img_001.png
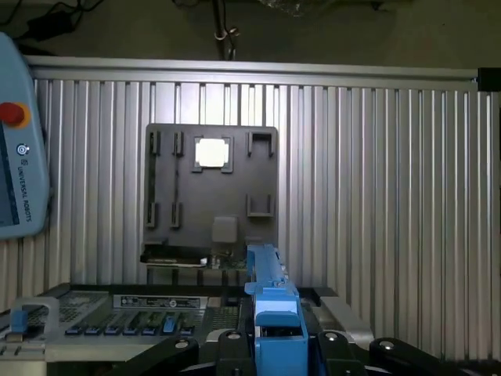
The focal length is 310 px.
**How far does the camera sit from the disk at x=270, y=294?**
Close to 116 millimetres.

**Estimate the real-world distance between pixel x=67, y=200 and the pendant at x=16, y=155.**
About 90 millimetres apart.

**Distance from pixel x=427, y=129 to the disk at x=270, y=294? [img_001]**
My estimate is 504 millimetres.

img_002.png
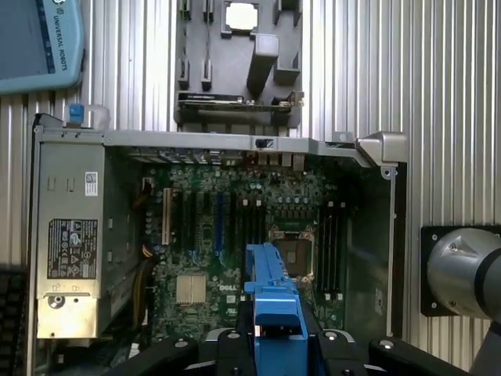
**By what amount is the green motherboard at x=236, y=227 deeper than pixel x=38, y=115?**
Just about 162 millimetres.

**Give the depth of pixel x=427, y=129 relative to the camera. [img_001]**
Somewhere near 506 millimetres.

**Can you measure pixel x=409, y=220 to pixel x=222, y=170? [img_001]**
Approximately 313 millimetres.

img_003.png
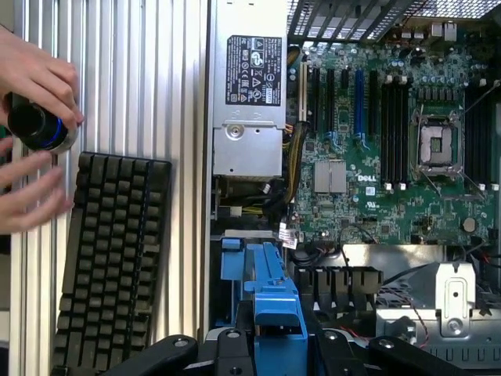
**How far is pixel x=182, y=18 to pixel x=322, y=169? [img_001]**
They're about 1192 millimetres apart.

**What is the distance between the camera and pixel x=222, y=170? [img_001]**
About 468 millimetres.

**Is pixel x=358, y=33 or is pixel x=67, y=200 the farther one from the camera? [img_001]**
pixel x=358, y=33

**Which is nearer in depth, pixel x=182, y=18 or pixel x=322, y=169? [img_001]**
Going with pixel x=322, y=169.

